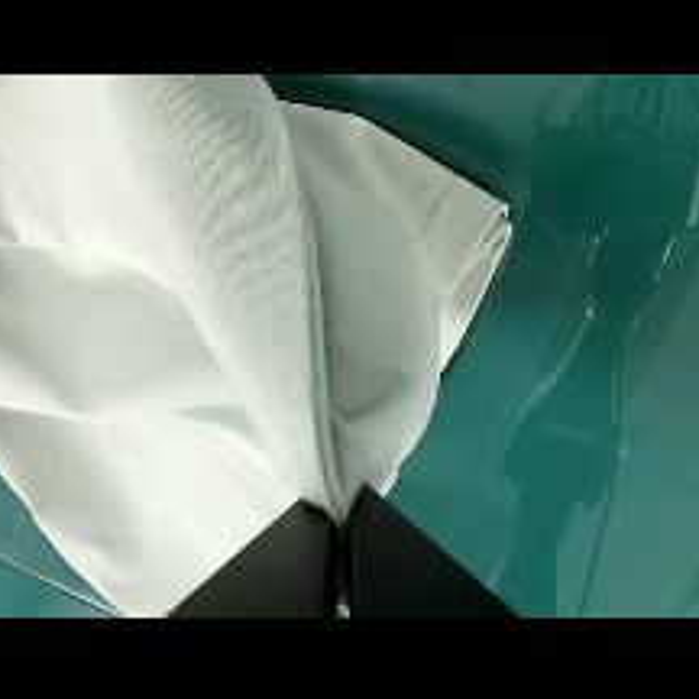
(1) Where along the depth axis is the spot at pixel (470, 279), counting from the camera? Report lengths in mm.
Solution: Roughly 268mm.
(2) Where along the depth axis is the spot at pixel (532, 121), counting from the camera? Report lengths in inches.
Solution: Its depth is about 10.0in.
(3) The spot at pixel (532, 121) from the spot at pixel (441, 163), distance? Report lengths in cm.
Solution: I'd say 3.2cm.
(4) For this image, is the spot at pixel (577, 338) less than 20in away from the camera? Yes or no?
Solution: Yes
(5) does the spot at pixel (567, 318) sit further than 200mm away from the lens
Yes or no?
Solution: Yes
